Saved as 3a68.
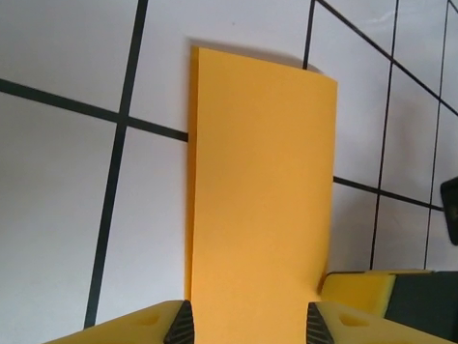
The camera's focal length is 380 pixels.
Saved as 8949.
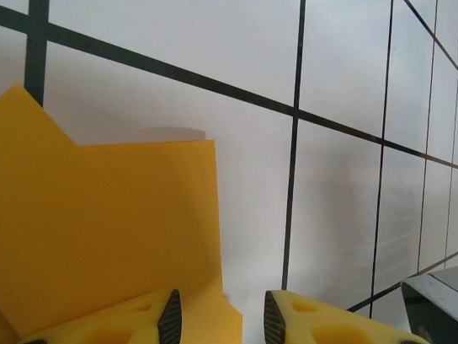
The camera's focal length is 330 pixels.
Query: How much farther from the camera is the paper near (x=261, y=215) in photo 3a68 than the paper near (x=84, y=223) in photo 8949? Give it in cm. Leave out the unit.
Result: 11.3
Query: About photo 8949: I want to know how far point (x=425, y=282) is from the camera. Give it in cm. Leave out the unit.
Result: 12.0
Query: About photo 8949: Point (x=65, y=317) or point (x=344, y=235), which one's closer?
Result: point (x=65, y=317)
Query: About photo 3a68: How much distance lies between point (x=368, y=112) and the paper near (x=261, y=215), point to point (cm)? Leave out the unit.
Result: 12.5
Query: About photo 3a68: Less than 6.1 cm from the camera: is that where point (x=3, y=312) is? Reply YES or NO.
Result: NO.
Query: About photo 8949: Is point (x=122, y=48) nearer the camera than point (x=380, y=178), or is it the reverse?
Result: point (x=122, y=48)
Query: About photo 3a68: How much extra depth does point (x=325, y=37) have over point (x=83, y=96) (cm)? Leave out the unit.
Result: 9.3
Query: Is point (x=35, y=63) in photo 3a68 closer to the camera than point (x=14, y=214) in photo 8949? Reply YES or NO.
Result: NO.
